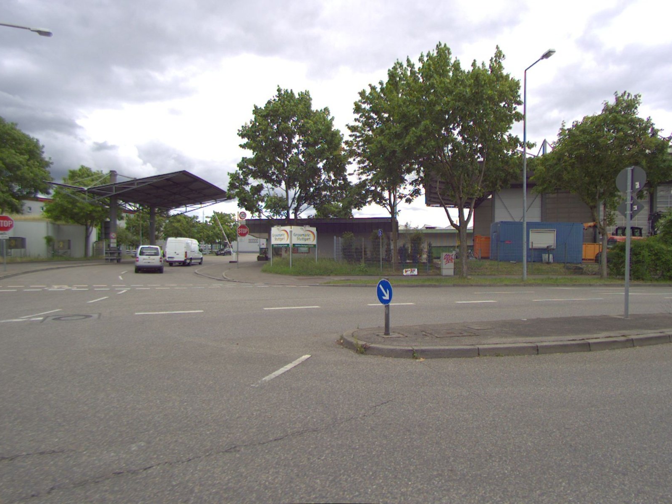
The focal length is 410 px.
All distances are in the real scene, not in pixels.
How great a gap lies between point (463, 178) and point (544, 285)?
9.04 metres

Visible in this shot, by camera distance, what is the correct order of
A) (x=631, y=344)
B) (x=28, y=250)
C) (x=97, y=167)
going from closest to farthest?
(x=631, y=344) → (x=28, y=250) → (x=97, y=167)

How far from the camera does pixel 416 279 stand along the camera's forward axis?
20.7 metres

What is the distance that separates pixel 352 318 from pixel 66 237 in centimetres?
5315

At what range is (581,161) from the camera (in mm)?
26973

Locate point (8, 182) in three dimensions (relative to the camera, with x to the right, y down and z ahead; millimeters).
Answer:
(-29930, -6127, 37846)

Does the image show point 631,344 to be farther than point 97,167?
No

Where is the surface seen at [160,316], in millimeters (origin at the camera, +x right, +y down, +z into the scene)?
(-3617, 1271, 8510)

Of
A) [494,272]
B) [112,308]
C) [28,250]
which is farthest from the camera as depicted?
[28,250]

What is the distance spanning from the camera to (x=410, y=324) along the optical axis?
745 centimetres

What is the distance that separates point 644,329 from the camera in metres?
7.34

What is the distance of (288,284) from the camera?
58.7 feet

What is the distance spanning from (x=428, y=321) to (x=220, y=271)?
20639 mm

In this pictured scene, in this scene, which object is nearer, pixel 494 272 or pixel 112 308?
pixel 112 308

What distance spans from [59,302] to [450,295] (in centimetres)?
1103

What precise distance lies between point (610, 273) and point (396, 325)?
78.1 feet

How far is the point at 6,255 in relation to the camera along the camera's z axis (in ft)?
124

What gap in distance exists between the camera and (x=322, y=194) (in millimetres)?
31305

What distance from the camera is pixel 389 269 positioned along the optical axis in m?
27.2

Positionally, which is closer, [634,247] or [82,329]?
[82,329]

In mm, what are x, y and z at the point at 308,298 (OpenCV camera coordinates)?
(-817, 1314, 12011)

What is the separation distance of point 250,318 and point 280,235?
18715mm

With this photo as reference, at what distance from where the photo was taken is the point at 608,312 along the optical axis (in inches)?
375
